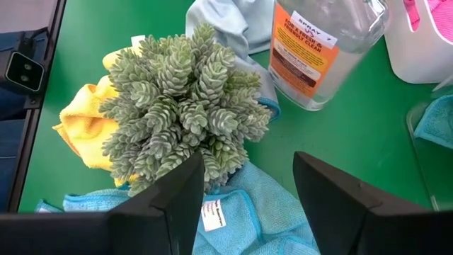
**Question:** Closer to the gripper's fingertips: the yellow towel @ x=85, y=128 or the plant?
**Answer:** plant

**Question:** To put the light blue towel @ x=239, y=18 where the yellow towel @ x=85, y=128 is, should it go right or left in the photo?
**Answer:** left

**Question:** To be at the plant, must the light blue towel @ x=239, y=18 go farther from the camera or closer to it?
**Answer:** closer

